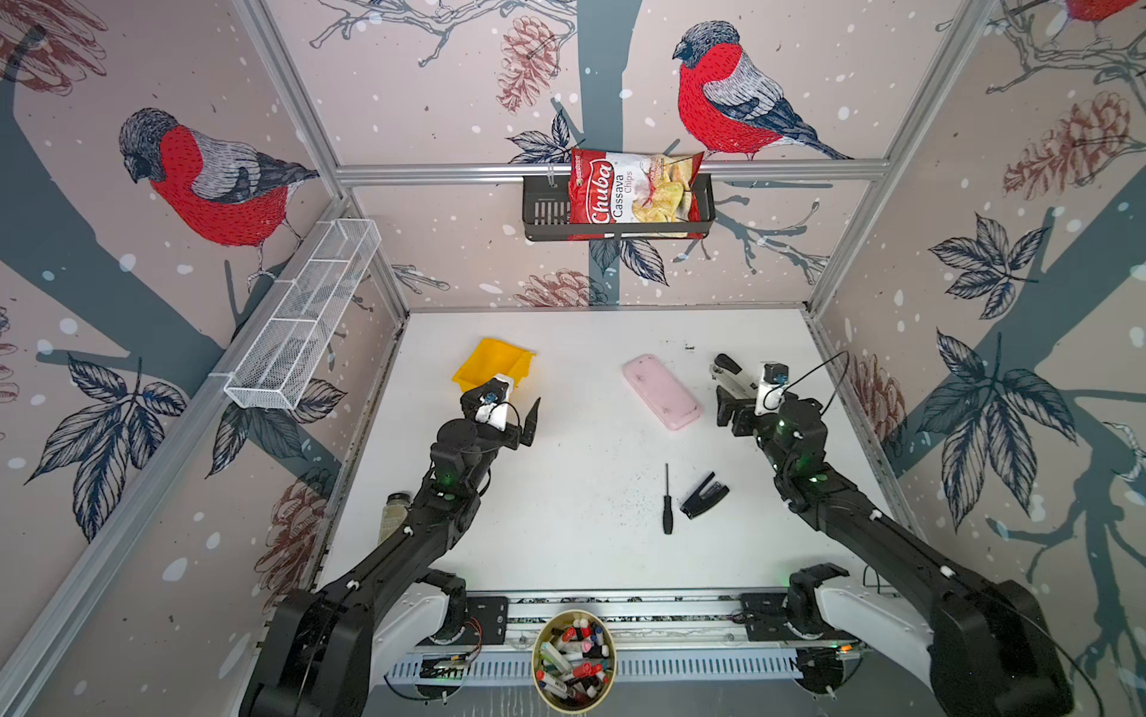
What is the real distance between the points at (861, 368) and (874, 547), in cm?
67.8
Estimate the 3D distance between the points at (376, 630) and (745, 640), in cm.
60.0
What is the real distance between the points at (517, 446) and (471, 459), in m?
0.128
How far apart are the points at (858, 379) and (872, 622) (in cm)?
69.1
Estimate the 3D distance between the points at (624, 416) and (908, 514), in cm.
63.1
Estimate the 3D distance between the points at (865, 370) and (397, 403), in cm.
114.0
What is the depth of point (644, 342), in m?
1.149
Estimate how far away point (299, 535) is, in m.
0.845
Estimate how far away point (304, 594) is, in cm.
43.4
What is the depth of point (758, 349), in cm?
115.3
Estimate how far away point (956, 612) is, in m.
0.413
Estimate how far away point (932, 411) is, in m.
0.852
